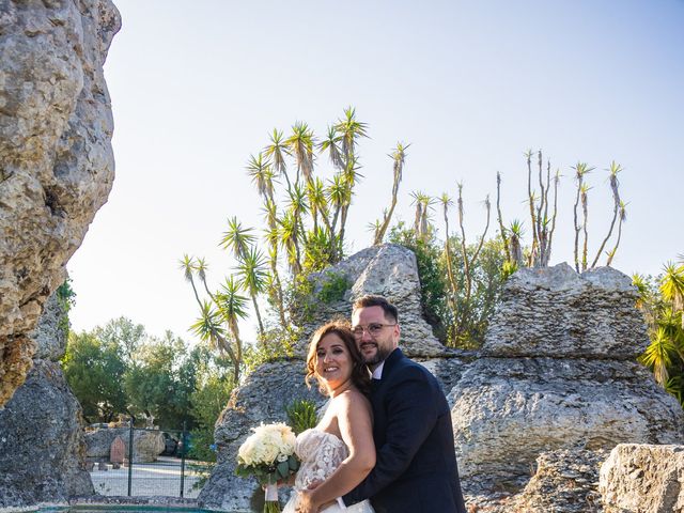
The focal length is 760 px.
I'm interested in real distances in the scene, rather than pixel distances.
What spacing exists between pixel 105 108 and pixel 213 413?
71.8 ft

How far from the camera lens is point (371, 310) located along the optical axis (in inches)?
162

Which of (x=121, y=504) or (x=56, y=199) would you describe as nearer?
(x=56, y=199)

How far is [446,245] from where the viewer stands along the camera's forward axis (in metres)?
28.0

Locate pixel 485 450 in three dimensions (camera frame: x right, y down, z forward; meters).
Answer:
(2.33, 3.15, 12.38)

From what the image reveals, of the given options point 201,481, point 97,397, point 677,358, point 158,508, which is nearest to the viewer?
point 158,508

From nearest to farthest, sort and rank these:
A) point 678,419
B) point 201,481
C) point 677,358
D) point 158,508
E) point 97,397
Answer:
1. point 678,419
2. point 158,508
3. point 201,481
4. point 677,358
5. point 97,397

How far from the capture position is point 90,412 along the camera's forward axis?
44500mm

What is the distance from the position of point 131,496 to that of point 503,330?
9656mm

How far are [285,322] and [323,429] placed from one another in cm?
1388

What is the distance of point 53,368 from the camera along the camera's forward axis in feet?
57.5

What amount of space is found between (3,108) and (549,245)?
1126 inches

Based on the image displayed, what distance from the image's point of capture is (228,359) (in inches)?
1618

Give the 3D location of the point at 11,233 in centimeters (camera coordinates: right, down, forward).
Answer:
(-169, -12, 389)

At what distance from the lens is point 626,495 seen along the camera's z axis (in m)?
7.82

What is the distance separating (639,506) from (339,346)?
16.1ft

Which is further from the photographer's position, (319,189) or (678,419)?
(319,189)

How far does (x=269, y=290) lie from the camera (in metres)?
22.0

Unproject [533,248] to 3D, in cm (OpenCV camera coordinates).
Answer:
(751, -31, 2988)

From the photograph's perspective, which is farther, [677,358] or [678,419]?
[677,358]

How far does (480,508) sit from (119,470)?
738 inches

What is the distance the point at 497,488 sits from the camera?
12211 millimetres

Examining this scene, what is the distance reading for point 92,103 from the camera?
181 inches
